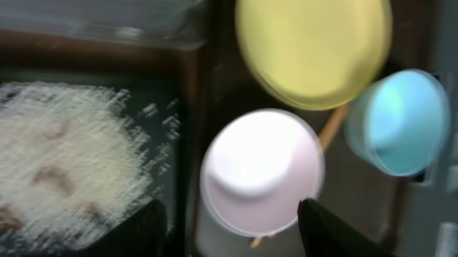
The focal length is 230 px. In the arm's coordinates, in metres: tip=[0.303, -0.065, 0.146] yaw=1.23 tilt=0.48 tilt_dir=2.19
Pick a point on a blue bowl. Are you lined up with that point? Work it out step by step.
Blue bowl: at (398, 120)
Going straight down, the gripper lands at: (187, 152)
Error right in the image ≈ 0.276 m
Error up in the image ≈ 0.033 m
Image right, in the arm's axes = (cos(yaw), sin(yaw)) = (cos(1.23), sin(1.23)) = (0.334, 0.942)
Image up, in the arm's axes = (-sin(yaw), cos(yaw)) = (-0.942, 0.334)
Move = error right × image right + error up × image up = 0.276 × (0.334, 0.942) + 0.033 × (-0.942, 0.334) = (0.061, 0.271) m
Target = tip + move = (0.303, -0.065) + (0.061, 0.271) = (0.364, 0.206) m
Distance to move = √(0.061² + 0.271²) = 0.278 m
Lined up (within 0.02 m)? 0.278 ≥ 0.02, so no
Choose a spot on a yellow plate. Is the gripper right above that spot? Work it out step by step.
Yellow plate: at (313, 42)
Going straight down, the gripper lands at: (187, 152)
Error right in the image ≈ 0.145 m
Error up in the image ≈ 0.124 m
Image right, in the arm's axes = (cos(yaw), sin(yaw)) = (cos(1.23), sin(1.23)) = (0.334, 0.942)
Image up, in the arm's axes = (-sin(yaw), cos(yaw)) = (-0.942, 0.334)
Move = error right × image right + error up × image up = 0.145 × (0.334, 0.942) + 0.124 × (-0.942, 0.334) = (-0.068, 0.178) m
Target = tip + move = (0.303, -0.065) + (-0.068, 0.178) = (0.235, 0.113) m
Distance to move = √((-0.068)² + 0.178²) = 0.191 m
Lined up (within 0.02 m)? 0.191 ≥ 0.02, so no
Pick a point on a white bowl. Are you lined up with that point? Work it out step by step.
White bowl: at (262, 170)
Going straight down, the gripper lands at: (187, 152)
Error right in the image ≈ 0.085 m
Error up in the image ≈ -0.024 m
Image right, in the arm's axes = (cos(yaw), sin(yaw)) = (cos(1.23), sin(1.23)) = (0.334, 0.942)
Image up, in the arm's axes = (-sin(yaw), cos(yaw)) = (-0.942, 0.334)
Move = error right × image right + error up × image up = 0.085 × (0.334, 0.942) + (-0.024) × (-0.942, 0.334) = (0.051, 0.072) m
Target = tip + move = (0.303, -0.065) + (0.051, 0.072) = (0.354, 0.007) m
Distance to move = √(0.051² + 0.072²) = 0.088 m
Lined up (within 0.02 m)? 0.088 ≥ 0.02, so no
